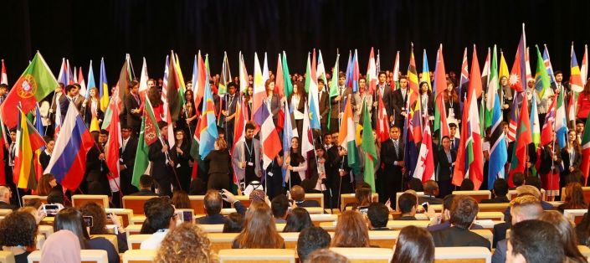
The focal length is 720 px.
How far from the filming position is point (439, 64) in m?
14.9

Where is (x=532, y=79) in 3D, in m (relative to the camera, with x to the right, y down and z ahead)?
(5.45, -1.18, 16.59)

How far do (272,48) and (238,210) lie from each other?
56.7 feet

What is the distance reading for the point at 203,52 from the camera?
25.9 meters

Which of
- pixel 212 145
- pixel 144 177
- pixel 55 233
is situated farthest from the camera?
pixel 212 145

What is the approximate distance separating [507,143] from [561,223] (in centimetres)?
935

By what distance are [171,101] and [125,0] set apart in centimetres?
1153

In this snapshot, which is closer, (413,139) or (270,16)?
(413,139)

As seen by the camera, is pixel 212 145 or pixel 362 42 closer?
pixel 212 145

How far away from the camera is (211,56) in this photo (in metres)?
25.9

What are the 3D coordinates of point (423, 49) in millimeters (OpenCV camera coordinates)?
(4405, -2807, 24906)

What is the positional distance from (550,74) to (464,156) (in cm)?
555

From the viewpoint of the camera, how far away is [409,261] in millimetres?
4695

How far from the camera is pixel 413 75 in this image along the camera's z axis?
15766mm

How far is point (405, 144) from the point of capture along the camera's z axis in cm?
1420

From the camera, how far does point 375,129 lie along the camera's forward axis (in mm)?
15367

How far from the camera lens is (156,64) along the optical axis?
26094 mm

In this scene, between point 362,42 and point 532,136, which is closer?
point 532,136

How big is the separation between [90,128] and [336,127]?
5351 mm

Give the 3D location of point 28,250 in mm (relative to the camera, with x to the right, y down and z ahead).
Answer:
(-2289, 1023, 6207)

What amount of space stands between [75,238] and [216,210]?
2.75 m

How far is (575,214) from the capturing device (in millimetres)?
8336

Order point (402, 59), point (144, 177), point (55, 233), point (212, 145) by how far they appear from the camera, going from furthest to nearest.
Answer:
point (402, 59) > point (212, 145) > point (144, 177) > point (55, 233)
